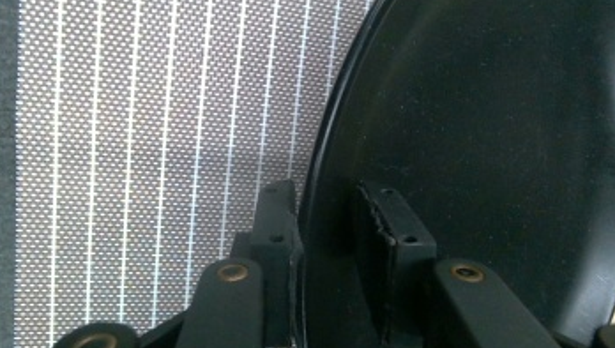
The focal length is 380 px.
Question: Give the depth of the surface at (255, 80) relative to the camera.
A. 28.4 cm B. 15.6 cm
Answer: B

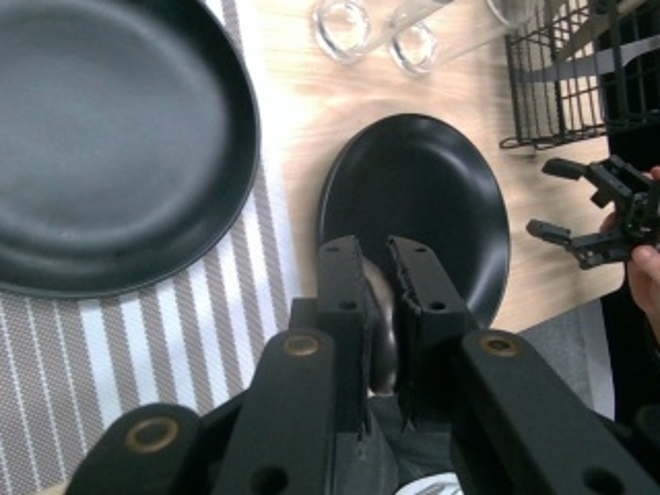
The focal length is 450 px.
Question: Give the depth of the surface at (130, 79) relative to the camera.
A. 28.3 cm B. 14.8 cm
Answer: A

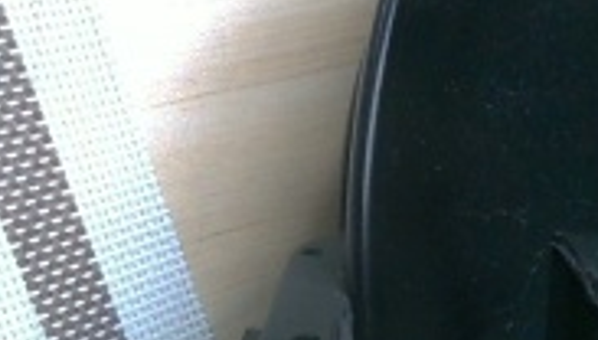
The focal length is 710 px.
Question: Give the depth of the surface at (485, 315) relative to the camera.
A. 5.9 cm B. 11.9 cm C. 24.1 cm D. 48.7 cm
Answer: B

